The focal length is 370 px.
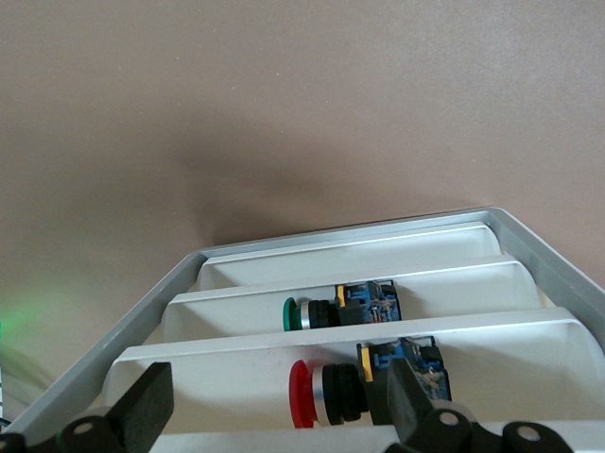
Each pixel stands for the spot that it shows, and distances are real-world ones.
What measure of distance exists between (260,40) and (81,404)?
0.274 meters

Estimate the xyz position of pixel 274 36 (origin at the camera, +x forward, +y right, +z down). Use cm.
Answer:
(28.4, -2.4, -15.2)

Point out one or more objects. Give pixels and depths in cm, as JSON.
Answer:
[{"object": "red-capped button", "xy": [326, 394], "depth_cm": 17.5}, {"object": "drawer fronts", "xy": [284, 372], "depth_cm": 19.8}]

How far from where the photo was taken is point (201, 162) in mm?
334

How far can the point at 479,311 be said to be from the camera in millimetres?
237

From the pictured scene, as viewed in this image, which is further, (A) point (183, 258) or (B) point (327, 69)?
(A) point (183, 258)

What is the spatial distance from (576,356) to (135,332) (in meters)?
0.250

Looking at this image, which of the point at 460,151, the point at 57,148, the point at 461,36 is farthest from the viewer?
the point at 57,148

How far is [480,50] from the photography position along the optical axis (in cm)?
26.5

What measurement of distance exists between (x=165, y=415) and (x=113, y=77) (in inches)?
11.52

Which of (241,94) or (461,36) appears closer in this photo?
(461,36)

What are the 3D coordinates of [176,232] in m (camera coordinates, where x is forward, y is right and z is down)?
(0.366, -0.129, 0.002)

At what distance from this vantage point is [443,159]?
29.8cm

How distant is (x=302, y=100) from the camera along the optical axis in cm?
29.9

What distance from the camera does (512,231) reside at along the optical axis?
10.12 inches

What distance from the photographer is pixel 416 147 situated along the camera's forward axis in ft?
0.977

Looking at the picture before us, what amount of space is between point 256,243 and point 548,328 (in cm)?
23.8

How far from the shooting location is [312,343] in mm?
191
